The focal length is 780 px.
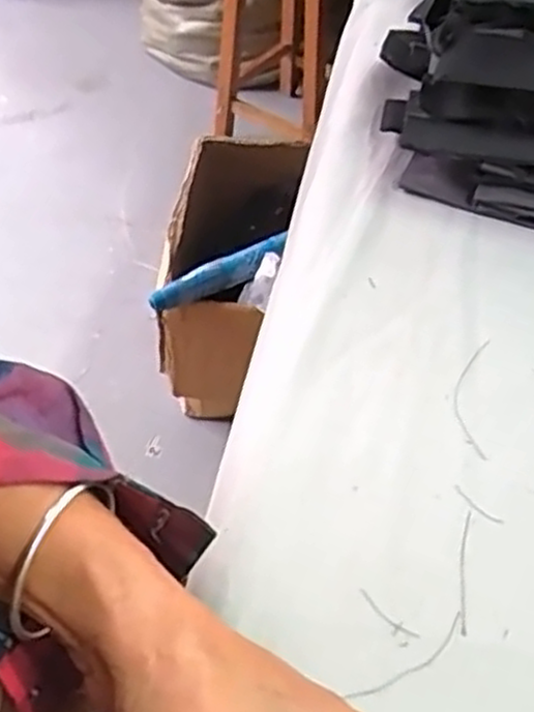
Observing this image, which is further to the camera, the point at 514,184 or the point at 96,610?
the point at 514,184

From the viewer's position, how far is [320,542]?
34.7cm

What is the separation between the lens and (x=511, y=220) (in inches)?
19.03

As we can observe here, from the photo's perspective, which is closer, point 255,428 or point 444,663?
point 444,663

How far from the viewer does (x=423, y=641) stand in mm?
318

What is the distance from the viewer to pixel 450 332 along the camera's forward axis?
1.376 feet

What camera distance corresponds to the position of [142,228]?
1555 millimetres

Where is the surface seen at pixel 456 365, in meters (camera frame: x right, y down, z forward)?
(0.100, 0.005, 0.407)

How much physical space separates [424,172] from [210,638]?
35.5cm

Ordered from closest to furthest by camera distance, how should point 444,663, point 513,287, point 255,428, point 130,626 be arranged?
1. point 130,626
2. point 444,663
3. point 255,428
4. point 513,287

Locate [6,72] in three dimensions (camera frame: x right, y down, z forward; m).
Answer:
(-0.634, -0.691, 1.928)

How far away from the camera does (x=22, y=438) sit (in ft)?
0.88

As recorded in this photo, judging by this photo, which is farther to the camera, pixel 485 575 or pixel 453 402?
pixel 453 402

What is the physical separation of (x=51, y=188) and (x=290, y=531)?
1484 millimetres

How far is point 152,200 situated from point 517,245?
121.3 cm

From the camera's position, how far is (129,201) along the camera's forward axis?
5.313 feet

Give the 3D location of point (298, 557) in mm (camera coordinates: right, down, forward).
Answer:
(14, 88, 342)

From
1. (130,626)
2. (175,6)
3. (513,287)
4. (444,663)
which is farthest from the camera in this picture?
(175,6)

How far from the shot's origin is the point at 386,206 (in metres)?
0.50

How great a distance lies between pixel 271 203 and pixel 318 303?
1.01m

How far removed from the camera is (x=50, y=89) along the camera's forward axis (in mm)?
1875

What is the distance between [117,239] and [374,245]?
46.51 inches

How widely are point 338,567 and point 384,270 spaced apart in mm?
187
